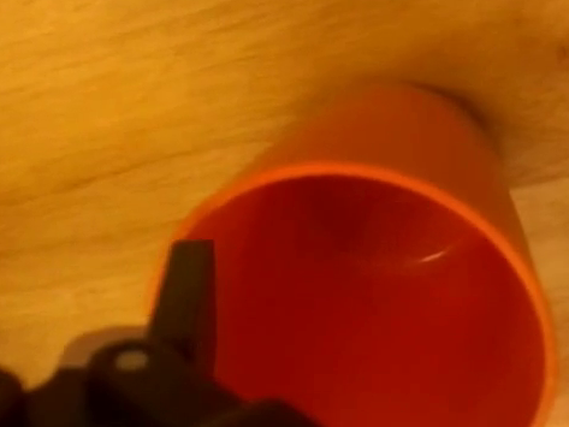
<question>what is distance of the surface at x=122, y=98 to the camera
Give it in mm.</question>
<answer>247 millimetres</answer>
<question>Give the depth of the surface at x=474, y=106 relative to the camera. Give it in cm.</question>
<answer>22.6 centimetres</answer>
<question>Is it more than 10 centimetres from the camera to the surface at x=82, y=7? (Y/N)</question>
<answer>Y</answer>
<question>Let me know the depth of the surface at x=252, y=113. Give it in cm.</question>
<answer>24.0 centimetres</answer>
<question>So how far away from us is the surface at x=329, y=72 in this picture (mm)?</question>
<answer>230 millimetres</answer>
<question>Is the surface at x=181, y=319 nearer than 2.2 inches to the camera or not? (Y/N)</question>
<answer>N</answer>
